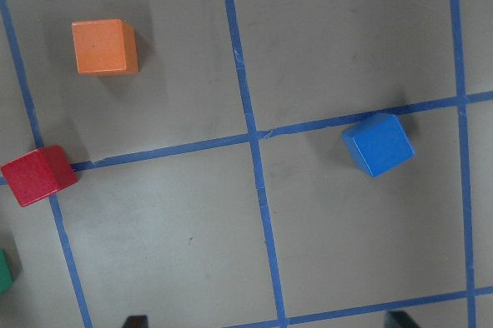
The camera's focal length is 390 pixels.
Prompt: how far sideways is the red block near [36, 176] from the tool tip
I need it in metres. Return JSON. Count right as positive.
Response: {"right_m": -0.221}

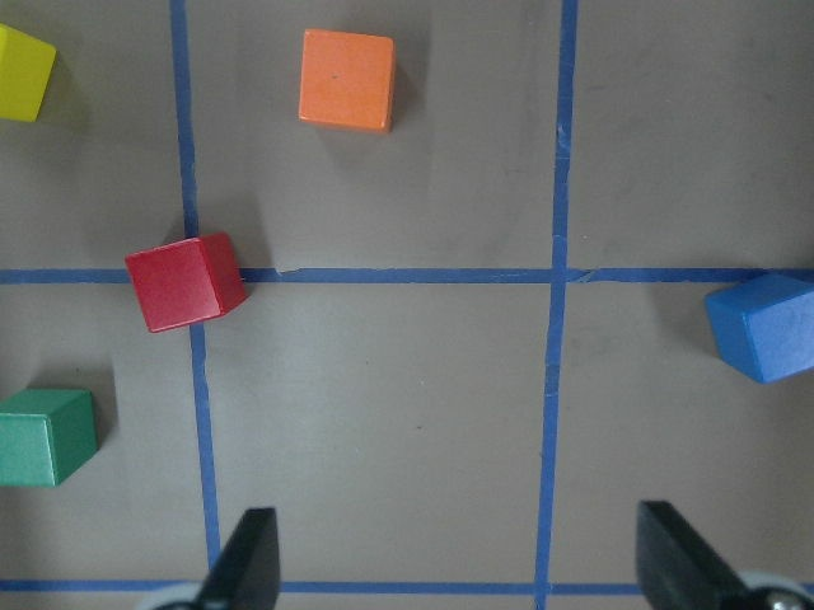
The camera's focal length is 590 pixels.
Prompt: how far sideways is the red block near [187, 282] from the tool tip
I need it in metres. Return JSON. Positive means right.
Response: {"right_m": -0.144}

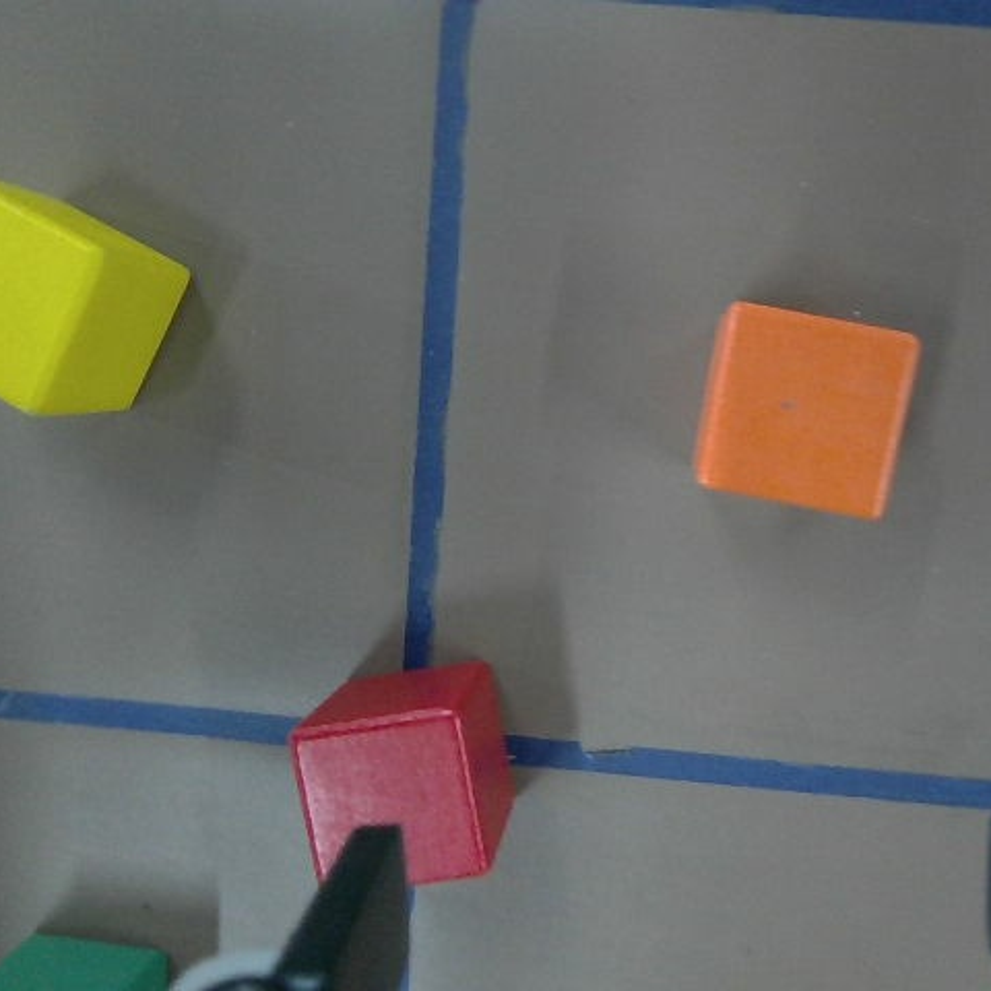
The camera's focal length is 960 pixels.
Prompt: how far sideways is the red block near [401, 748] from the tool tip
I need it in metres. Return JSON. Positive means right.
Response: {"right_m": -0.072}

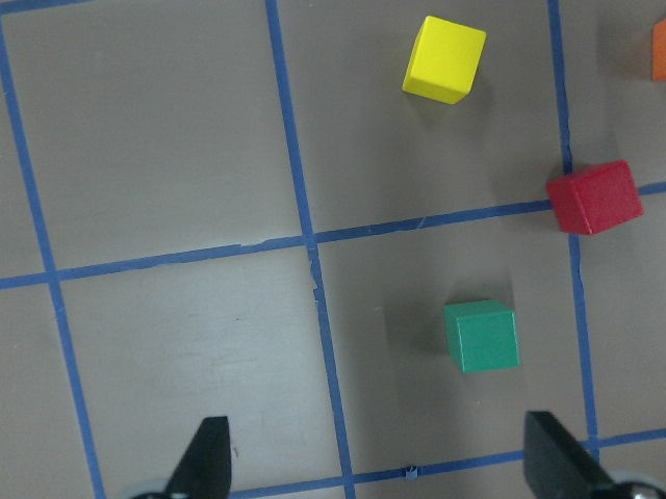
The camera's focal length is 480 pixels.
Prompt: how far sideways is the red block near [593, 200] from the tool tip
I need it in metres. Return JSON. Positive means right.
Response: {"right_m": 0.195}

